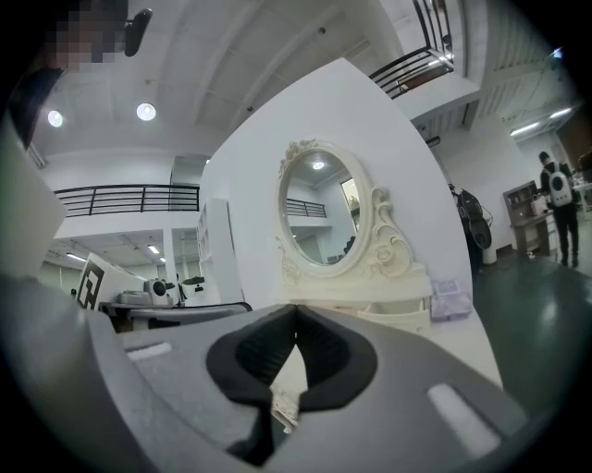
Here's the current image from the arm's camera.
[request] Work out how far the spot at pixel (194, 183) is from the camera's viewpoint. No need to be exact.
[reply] 3.7 metres
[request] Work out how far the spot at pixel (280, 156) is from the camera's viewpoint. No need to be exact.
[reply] 0.8 metres
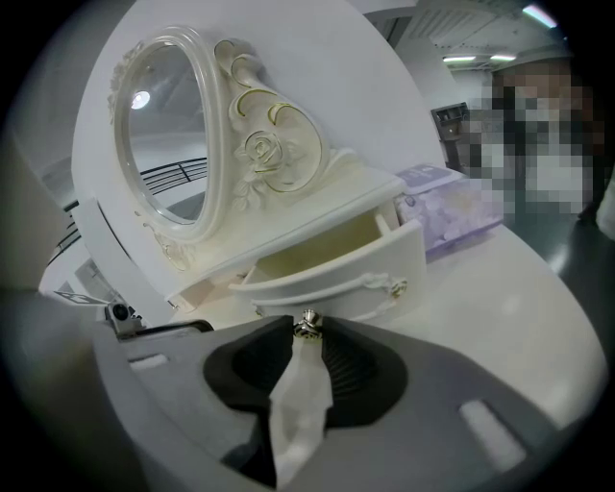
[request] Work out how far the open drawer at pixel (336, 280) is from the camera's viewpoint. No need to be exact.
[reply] 0.1 metres
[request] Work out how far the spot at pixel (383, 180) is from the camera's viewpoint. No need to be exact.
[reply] 0.1 metres
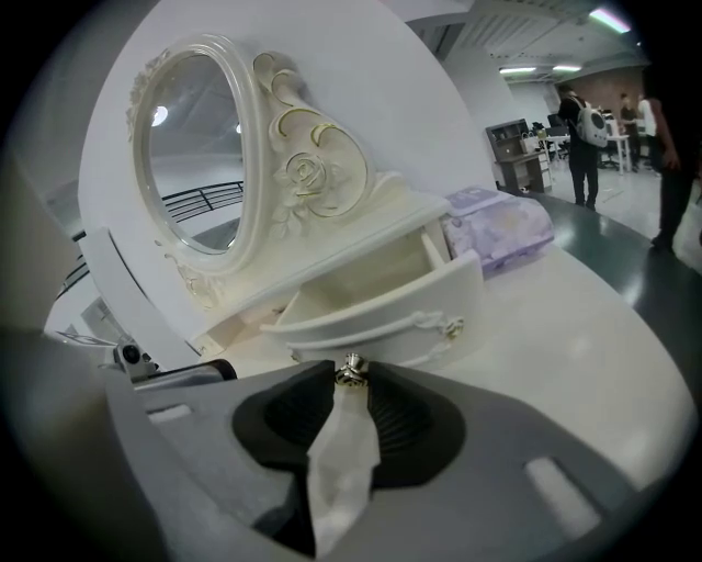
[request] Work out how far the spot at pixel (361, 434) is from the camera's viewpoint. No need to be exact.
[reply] 0.1 metres
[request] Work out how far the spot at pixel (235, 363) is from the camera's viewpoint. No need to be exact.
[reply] 0.3 metres
